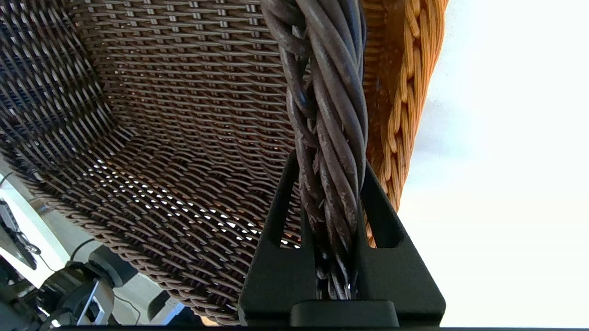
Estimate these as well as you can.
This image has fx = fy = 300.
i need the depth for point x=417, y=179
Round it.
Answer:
Approx. 12 inches.
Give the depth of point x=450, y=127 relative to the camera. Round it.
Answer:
Approx. 10 inches.
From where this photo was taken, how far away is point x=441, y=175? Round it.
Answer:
Approx. 11 inches.
